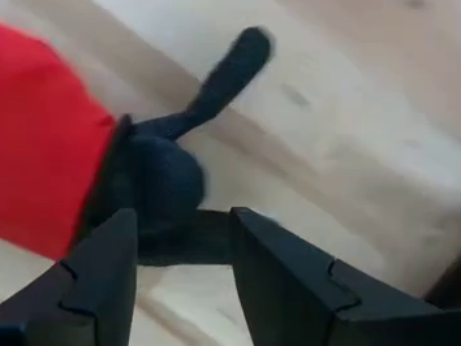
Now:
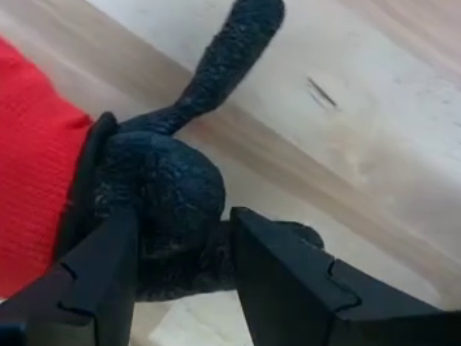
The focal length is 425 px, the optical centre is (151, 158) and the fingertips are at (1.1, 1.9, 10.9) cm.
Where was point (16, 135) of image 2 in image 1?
[56, 127]
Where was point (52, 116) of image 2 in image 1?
[84, 115]
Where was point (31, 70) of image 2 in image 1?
[71, 76]
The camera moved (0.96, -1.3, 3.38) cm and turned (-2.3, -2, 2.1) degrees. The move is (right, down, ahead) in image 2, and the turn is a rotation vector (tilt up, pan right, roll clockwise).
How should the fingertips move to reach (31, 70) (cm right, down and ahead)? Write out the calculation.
Match in image 1: (71, 76)
Lens distortion: small
Corrected for the turn = (71, 76) rotated by (2.3, 2, -2.1) degrees = (82, 61)
Disparity in x = 82 - 31 = 51 px
Pixels from centre = 82 - 151 = -69 px
Depth = (focal length * move right - pixels from centre * move ahead) / disparity = (425 * 0.96 - (-69) * 3.38) / 51 = (408 - (-233.22)) / 51 = 641.22 / 51 = 12.6 cm
Right of the camera = (x - centre x) * depth / focal length = (31 - 151) * 12.6 / 425 = -3.6 cm
Down from the camera = (y - centre y) * depth / focal length = (70 - 158) * 12.6 / 425 = -2.6 cm
From the fingertips = (right, down, depth) - fingertips = (-3.6, -2.6, 12.6) - (1.1, 1.9, 10.9) = (-4.7, -4.5, 1.7) cm
Between the fingers? no
